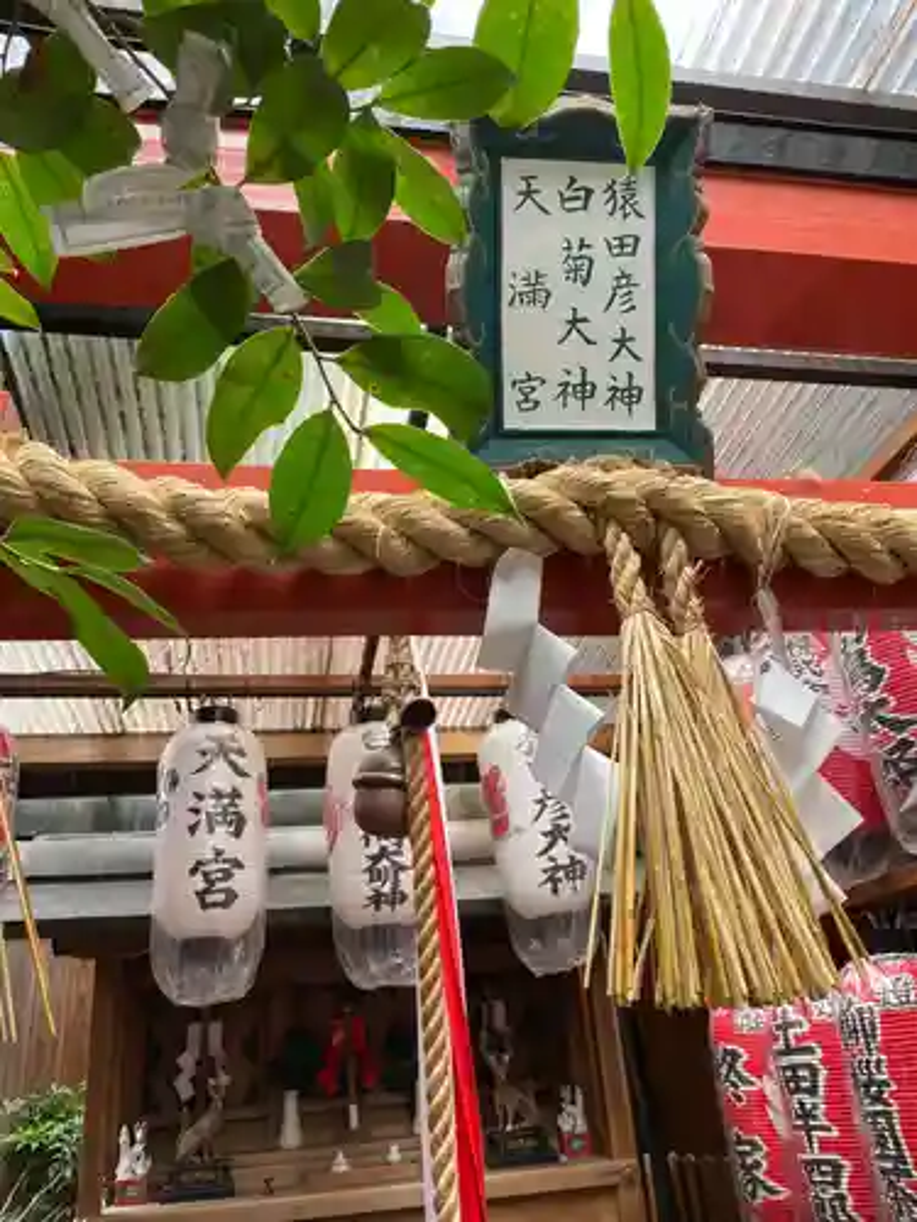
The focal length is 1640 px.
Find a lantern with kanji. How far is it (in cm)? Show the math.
Pixel: (209, 861)
Opposite edges: (201, 1005), (216, 707)
Size in the image = √((216 − 201)² + (1005 − 707)²) = 298 px
Actual size ≈ 55.0 cm
Depth = focal length × actual size / size in the image = 1640 × 55.0 / 298 = 302.7 cm
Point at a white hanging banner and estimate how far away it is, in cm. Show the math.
Pixel: (546, 695)
Opposite edges: (500, 558), (597, 841)
Size in the image = √((597 − 500)² + (841 − 558)²) = 299 px
Actual size ≈ 30.9 cm
Depth = focal length × actual size / size in the image = 1640 × 30.9 / 299 = 169.5 cm
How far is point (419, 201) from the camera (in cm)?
148.3
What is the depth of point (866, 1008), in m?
3.09
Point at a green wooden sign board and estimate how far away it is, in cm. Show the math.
Pixel: (583, 284)
Opposite edges: (563, 103), (607, 450)
Size in the image = √((607 − 563)² + (450 − 103)²) = 350 px
Actual size ≈ 40.8 cm
Depth = focal length × actual size / size in the image = 1640 × 40.8 / 350 = 191.2 cm
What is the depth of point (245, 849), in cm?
304.9
